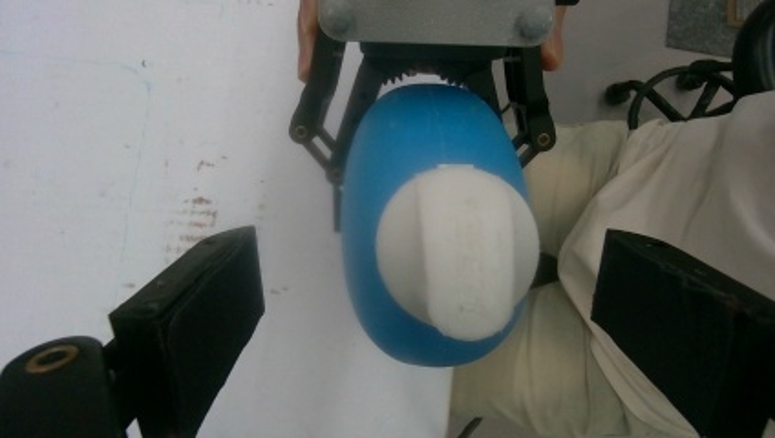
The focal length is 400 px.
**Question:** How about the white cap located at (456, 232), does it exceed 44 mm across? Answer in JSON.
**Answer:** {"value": false}

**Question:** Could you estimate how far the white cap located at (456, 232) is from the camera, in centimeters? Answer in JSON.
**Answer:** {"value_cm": 7.1}

